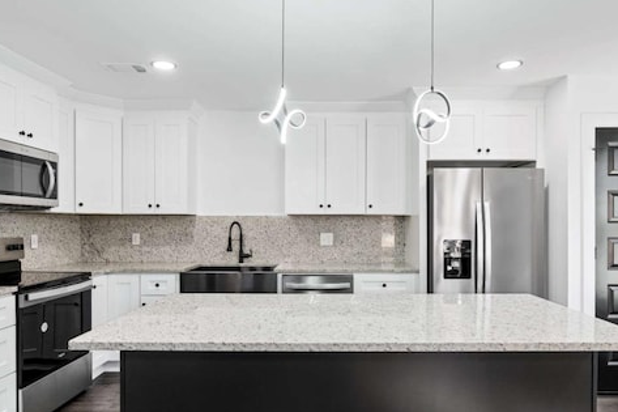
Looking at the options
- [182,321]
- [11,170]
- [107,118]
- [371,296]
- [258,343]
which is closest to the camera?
[258,343]

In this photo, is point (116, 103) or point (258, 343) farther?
point (116, 103)

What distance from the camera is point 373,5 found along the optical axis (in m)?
2.39

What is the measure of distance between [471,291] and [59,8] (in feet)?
10.8

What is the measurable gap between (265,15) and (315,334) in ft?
5.91

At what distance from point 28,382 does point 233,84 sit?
8.45 feet

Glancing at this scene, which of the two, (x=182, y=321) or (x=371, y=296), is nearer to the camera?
(x=182, y=321)

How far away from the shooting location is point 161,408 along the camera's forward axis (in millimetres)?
1549

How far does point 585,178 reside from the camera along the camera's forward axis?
137 inches

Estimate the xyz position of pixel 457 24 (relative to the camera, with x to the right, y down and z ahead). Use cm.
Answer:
(85, -104, 260)

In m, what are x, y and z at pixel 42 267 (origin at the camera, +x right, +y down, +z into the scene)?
(-2.35, 0.54, 3.91)

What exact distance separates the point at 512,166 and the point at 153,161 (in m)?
3.32

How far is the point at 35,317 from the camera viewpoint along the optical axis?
282 centimetres

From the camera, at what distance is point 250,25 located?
2.63 m

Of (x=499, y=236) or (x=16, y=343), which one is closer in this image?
(x=16, y=343)

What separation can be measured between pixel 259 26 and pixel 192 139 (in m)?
1.94

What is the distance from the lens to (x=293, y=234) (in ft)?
14.8

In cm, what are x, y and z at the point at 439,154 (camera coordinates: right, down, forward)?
(111, -43, 383)

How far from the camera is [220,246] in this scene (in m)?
4.52

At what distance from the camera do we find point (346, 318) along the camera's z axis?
176 centimetres

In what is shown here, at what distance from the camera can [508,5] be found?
2390mm

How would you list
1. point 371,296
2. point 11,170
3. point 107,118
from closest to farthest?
point 371,296, point 11,170, point 107,118

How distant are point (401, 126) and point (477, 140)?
2.28 ft
